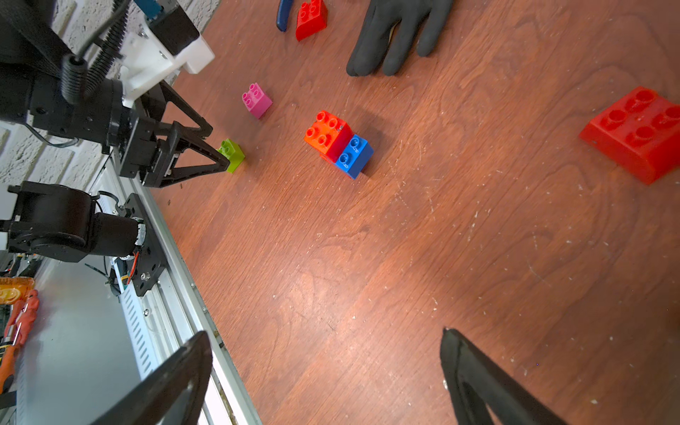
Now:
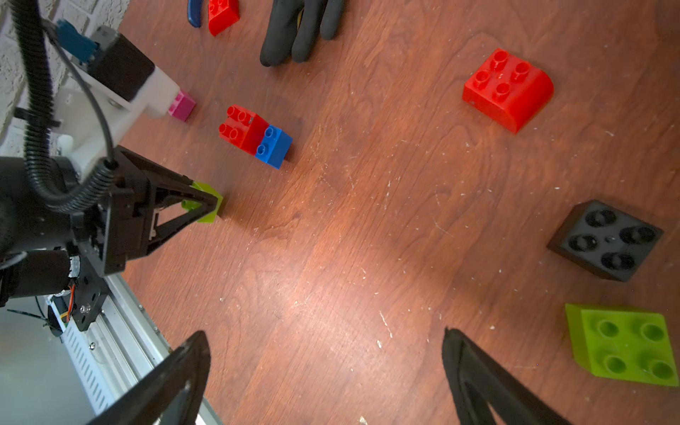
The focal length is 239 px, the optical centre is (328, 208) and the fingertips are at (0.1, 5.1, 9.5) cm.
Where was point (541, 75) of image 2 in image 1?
out of view
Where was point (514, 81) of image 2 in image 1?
[658, 125]
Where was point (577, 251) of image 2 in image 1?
out of view
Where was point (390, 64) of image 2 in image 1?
[490, 89]
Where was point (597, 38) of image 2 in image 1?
out of view
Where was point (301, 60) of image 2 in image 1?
[391, 73]
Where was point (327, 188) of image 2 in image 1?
[402, 207]
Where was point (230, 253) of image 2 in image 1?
[289, 253]
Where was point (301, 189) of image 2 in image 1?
[373, 203]
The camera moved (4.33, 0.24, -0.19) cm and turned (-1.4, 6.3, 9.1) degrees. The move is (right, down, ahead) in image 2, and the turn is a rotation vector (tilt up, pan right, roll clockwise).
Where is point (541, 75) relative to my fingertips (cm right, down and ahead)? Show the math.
Same point in image 1: out of view, so can't triangulate
Depth by eye ≈ 15.5 cm
Right of the camera ≈ 13.9 cm
Down from the camera ≈ -8.1 cm
Offset = (right, down, depth) - fingertips = (13.9, -8.1, 15.5) - (0.1, 5.1, 9.5) = (13.8, -13.2, 6.0) cm
Between the fingers? no
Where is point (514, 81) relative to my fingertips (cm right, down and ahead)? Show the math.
Same point in image 1: (658, 125)
Lens distortion: small
With the camera's turn undone = (658, 125) rotated by (1.4, -6.3, -9.1) degrees = (579, 86)
Shift in x = 579 - 514 = 65 px
Pixels from centre = 579 - 328 = 251 px
Depth = (focal length × move right - pixels from centre × move ahead) / shift = (239 × 4.33 - 251 × (-0.19)) / 65 = (1034.87 - (-47.69)) / 65 = 1082.56 / 65 = 16.7 cm
Right of the camera ≈ 13.1 cm
Down from the camera ≈ -8.3 cm
Offset = (right, down, depth) - fingertips = (13.1, -8.3, 16.7) - (0.1, 5.1, 9.5) = (13.0, -13.4, 7.2) cm
Between the fingers? no
